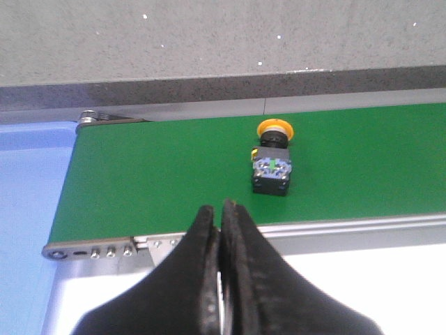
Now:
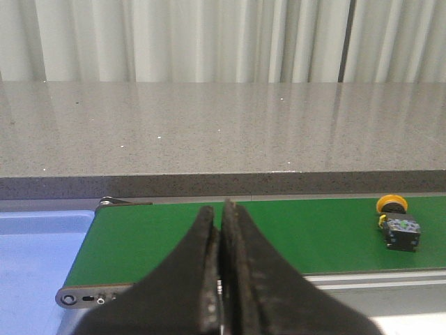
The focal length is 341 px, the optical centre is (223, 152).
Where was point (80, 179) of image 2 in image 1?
[49, 87]
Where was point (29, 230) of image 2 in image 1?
[5, 146]
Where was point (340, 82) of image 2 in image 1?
out of view
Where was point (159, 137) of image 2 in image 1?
[144, 17]
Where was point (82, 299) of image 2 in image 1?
[73, 253]
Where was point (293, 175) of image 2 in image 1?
[320, 75]
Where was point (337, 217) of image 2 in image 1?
[374, 135]
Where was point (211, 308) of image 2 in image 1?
on the gripper
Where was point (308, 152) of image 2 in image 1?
[340, 37]
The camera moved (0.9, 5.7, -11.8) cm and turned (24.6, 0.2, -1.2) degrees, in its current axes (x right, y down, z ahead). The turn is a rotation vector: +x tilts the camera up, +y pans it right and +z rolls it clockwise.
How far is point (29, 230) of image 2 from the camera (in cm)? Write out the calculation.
Match in image 1: (5, 146)
Lens distortion: small
Without the rotation = (5, 146) rotated by (-24.6, -0.2, 1.2) degrees = (-17, 296)
Disparity in y = 296 - 230 = 66 px
Pixels from centre = 296 - 152 = 144 px
Depth = (focal length * move down - pixels from centre * move ahead) / disparity = (341 * 5.7 - 144 * (-11.8)) / 66 = (1943.7 - (-1699.2)) / 66 = 3642.9 / 66 = 55.2 cm
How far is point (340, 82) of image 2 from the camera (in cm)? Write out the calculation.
Match in image 1: out of view, so can't triangulate
Estimated depth: about 119.4 cm
